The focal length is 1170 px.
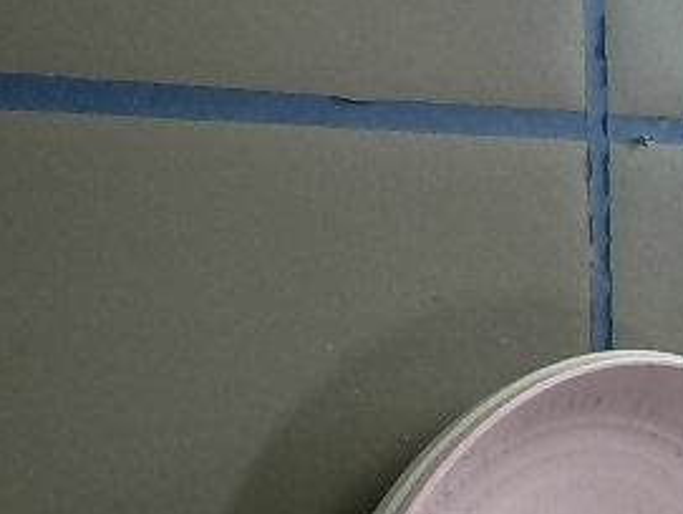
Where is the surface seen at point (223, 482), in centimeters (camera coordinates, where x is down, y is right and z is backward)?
(6.4, -3.4, -34.2)

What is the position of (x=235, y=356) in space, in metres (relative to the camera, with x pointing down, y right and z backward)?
(0.029, -0.031, -0.343)

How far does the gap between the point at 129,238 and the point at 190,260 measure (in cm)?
1.9

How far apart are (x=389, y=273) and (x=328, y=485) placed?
0.218ft

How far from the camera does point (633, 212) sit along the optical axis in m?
0.42

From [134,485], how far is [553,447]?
0.13 metres

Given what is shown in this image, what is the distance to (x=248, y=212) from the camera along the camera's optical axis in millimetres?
345

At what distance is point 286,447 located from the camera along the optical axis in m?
0.35

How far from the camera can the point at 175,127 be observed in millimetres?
334

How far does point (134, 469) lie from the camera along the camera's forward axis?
12.95 inches

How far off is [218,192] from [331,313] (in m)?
0.05

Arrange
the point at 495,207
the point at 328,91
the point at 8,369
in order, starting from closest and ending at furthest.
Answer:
the point at 8,369 → the point at 328,91 → the point at 495,207

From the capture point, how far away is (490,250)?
0.39 metres

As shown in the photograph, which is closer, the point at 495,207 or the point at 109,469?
the point at 109,469

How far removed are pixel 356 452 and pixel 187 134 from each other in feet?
0.36

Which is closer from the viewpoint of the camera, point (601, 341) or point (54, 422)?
point (54, 422)

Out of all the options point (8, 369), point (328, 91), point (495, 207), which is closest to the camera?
point (8, 369)

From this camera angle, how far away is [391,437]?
369mm

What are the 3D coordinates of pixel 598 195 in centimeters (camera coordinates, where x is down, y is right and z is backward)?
(-2.2, 9.1, -41.1)

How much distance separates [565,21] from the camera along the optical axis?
0.40m

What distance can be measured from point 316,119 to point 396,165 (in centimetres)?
3.2

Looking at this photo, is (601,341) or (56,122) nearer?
(56,122)

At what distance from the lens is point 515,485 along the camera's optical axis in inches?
14.66
